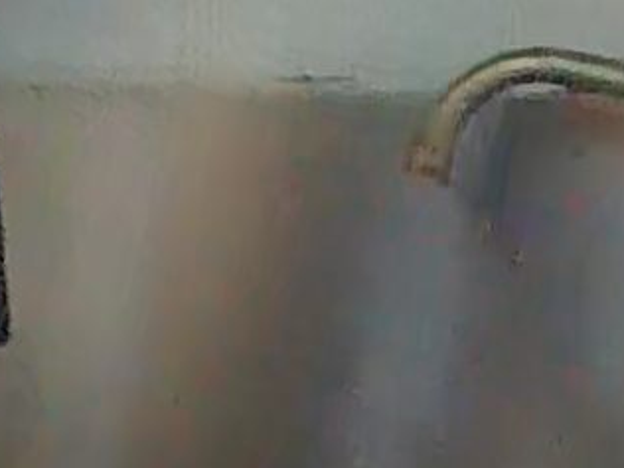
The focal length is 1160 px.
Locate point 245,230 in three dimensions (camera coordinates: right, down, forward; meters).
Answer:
(-0.038, -0.002, 0.671)

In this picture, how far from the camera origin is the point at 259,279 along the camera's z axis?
68.3cm

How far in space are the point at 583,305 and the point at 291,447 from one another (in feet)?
0.711

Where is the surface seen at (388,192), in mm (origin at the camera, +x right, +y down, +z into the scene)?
(36, -20, 555)

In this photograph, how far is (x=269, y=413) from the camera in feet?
2.549

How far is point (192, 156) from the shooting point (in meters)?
0.687

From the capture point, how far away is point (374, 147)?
0.517 m

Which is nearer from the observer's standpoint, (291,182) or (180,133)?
(291,182)

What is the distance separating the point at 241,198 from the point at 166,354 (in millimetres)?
160

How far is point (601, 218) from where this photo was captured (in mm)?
602

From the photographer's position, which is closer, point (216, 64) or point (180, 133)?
point (216, 64)

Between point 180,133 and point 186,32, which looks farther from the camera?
point 180,133

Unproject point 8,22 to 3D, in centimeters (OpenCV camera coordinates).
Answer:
(-23.2, -16.3, 87.1)

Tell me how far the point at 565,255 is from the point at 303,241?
0.140 metres

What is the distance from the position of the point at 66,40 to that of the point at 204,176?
21.1 cm

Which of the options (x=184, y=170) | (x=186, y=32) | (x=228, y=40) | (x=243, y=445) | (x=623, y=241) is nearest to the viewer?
(x=228, y=40)

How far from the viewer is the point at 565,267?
0.654m

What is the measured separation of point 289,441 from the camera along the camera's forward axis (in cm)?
78.6

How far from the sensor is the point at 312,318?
68.6 centimetres

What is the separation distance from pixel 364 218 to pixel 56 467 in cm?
36.3

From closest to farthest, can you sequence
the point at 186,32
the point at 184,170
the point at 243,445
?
the point at 186,32, the point at 184,170, the point at 243,445

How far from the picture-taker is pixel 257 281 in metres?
0.685

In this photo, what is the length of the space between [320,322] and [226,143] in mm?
122
